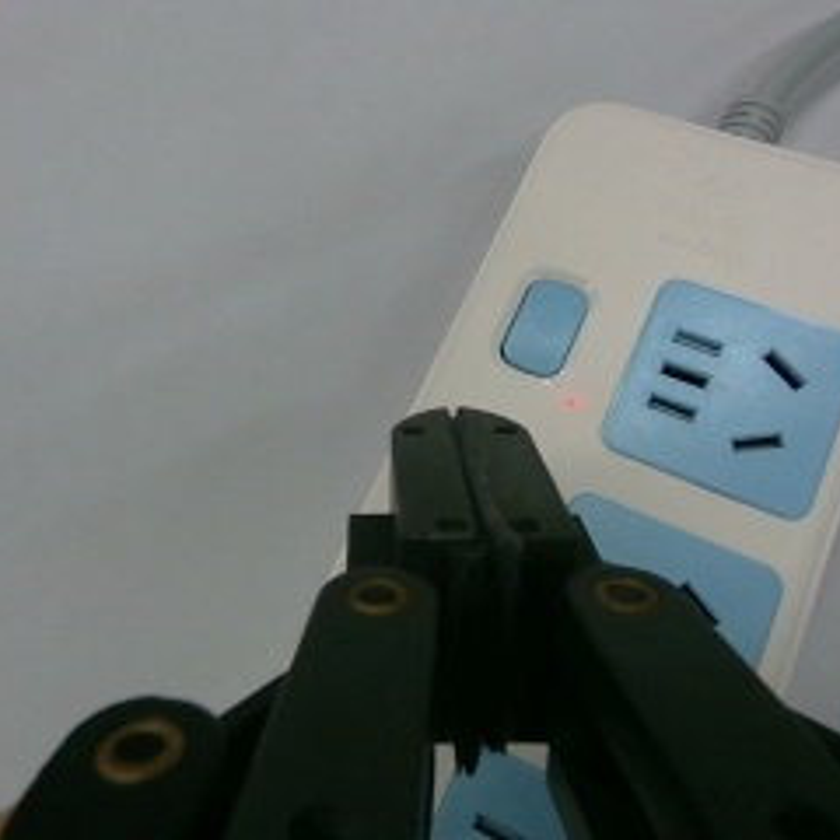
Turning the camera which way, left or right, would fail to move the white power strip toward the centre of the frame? left
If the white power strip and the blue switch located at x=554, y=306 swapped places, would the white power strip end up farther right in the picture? no
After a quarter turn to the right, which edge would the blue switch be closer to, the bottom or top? bottom
